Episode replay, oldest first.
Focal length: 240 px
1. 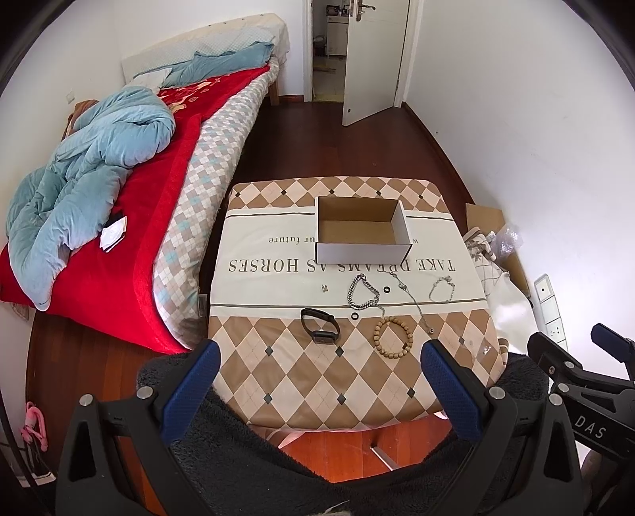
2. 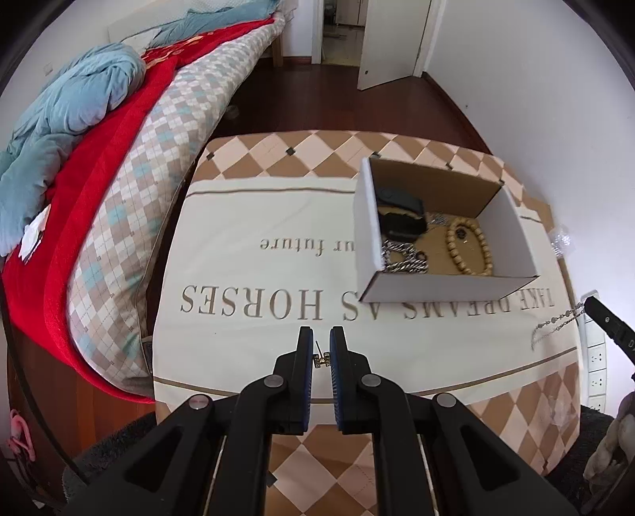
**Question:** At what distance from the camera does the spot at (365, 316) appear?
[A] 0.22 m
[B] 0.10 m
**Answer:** A

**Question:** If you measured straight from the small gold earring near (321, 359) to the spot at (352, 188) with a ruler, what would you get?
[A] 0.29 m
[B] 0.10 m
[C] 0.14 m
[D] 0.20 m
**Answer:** D

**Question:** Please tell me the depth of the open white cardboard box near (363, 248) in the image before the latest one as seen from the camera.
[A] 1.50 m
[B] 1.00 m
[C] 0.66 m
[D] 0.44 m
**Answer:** D

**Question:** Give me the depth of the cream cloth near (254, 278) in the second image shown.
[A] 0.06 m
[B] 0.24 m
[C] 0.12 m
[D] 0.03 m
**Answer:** B

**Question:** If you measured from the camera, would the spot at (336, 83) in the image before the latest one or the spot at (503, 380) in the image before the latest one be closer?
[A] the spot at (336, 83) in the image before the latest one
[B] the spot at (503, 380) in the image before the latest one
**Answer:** B

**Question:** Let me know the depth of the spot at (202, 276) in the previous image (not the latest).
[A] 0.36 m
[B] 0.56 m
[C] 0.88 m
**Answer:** B

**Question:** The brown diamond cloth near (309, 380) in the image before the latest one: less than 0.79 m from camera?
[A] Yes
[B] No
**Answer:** A

